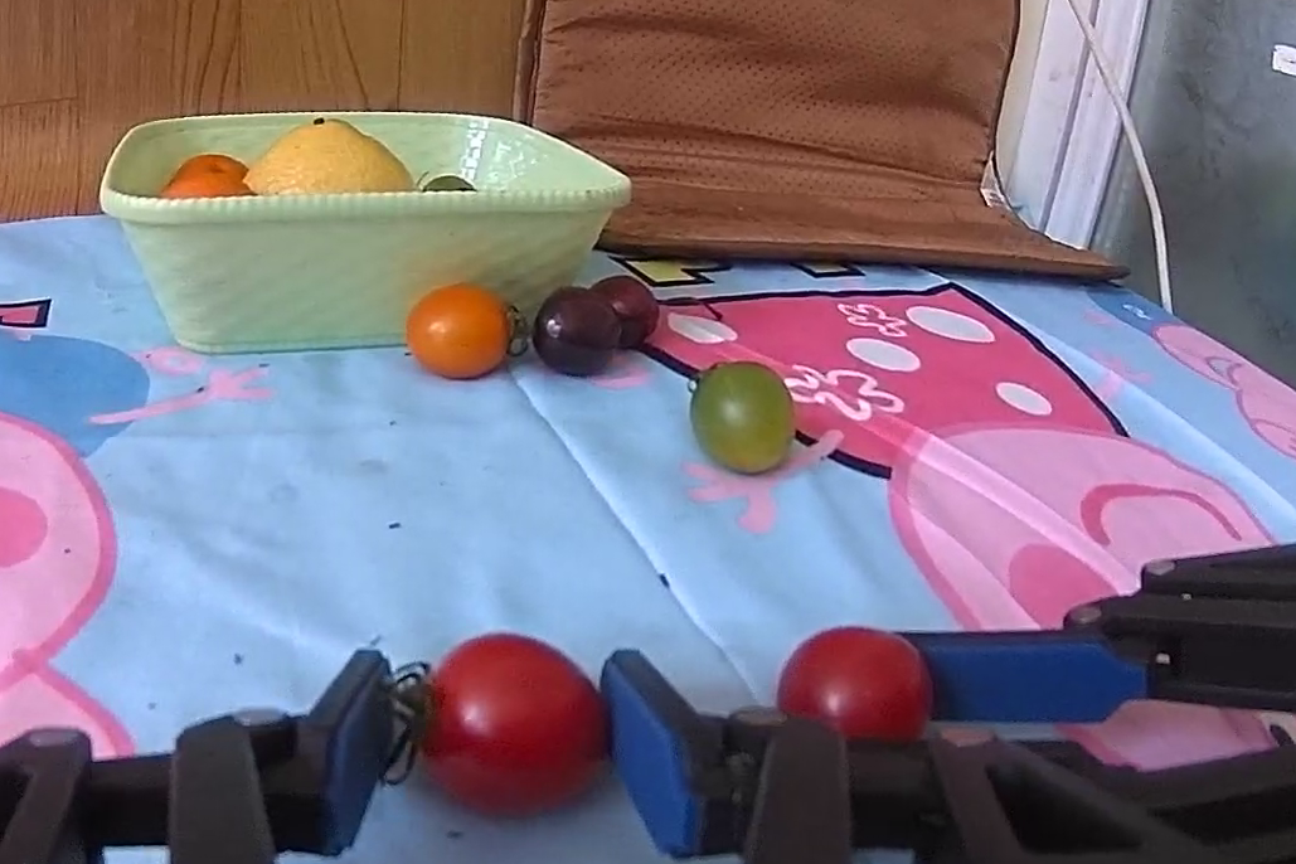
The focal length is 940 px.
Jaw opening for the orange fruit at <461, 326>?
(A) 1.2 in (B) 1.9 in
A
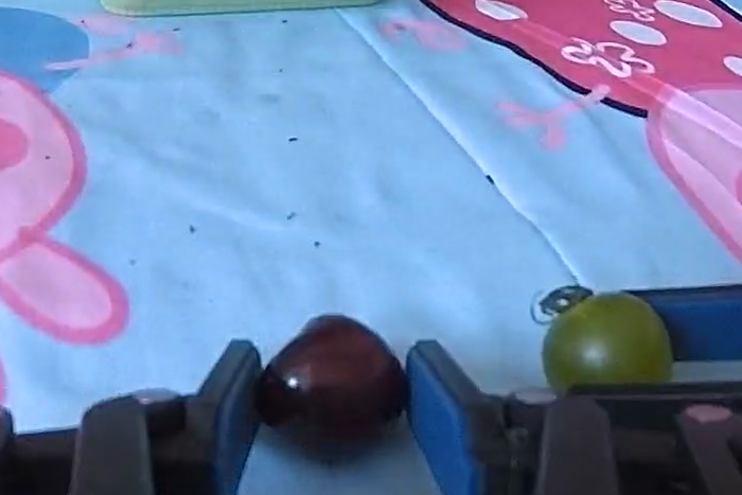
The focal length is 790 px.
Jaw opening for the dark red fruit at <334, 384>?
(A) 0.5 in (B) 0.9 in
B
